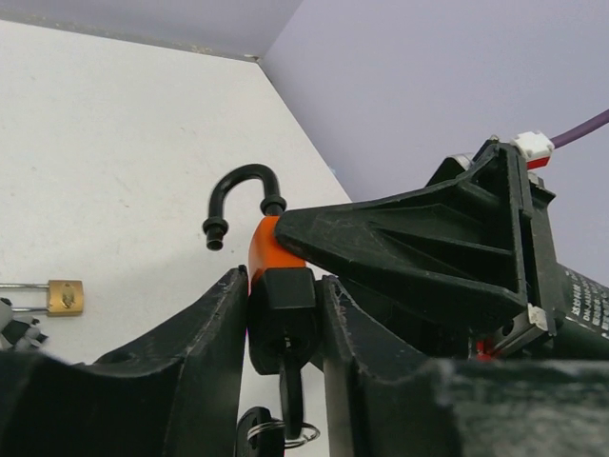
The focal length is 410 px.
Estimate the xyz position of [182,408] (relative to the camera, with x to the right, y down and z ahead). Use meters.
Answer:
(-0.018, 0.027, 0.061)

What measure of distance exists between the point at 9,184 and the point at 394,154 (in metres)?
0.574

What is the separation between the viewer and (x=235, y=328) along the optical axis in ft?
0.361

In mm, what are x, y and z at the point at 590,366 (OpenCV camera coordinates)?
(23, 11, 33)

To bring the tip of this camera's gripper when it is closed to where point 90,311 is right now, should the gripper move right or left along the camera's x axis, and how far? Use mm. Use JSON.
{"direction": "left", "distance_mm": 182}

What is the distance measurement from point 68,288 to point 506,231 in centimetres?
34.1

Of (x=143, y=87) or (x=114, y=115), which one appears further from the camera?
(x=143, y=87)

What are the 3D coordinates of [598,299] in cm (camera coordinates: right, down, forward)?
(11.8, 2.9, 16.5)

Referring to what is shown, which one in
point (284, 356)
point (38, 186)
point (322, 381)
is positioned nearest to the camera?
point (284, 356)

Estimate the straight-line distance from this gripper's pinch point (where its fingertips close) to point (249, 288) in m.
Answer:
0.017

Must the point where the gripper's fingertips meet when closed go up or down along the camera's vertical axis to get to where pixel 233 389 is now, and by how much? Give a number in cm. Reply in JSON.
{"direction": "down", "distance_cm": 2.2}

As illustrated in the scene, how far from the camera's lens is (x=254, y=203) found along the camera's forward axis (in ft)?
1.898

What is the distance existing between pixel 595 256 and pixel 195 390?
68.0 centimetres

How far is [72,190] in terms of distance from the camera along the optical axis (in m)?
0.413

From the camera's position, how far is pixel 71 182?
1.370ft

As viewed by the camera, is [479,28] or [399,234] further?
[479,28]

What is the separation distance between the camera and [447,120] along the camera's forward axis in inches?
26.62

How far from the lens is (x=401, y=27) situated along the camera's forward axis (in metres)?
0.694

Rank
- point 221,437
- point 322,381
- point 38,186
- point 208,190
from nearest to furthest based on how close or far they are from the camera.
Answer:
point 221,437 < point 38,186 < point 322,381 < point 208,190

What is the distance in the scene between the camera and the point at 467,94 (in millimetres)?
652

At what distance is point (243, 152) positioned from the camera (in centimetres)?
62.8

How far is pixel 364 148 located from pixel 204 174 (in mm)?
341

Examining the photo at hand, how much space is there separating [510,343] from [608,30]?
59.7cm

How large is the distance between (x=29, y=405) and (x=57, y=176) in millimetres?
447

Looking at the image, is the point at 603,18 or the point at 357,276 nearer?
the point at 357,276

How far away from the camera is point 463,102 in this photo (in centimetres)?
65.7

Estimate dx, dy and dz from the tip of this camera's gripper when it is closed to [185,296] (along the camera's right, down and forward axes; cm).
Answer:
(-11.7, 5.2, 27.8)
